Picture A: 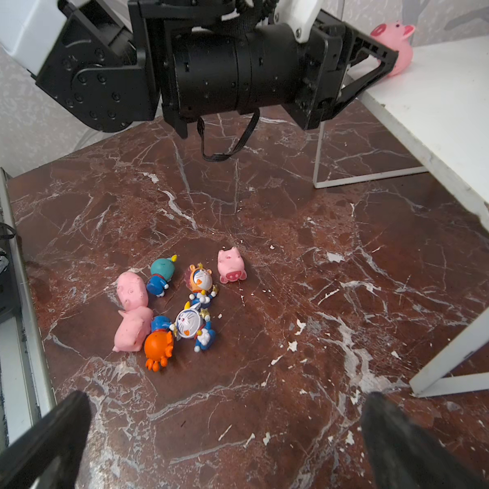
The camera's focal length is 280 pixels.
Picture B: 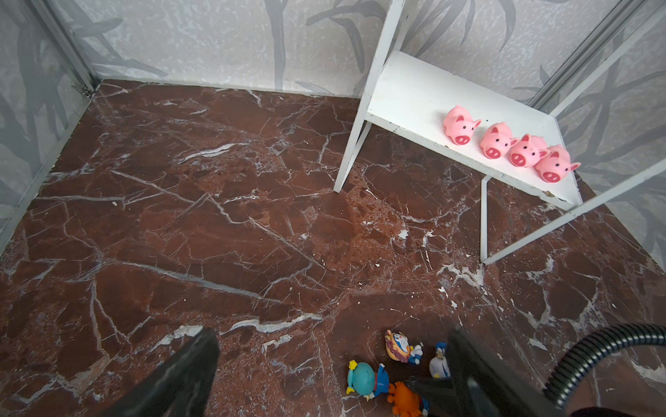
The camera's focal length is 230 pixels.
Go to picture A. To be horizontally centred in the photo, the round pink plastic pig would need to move left.
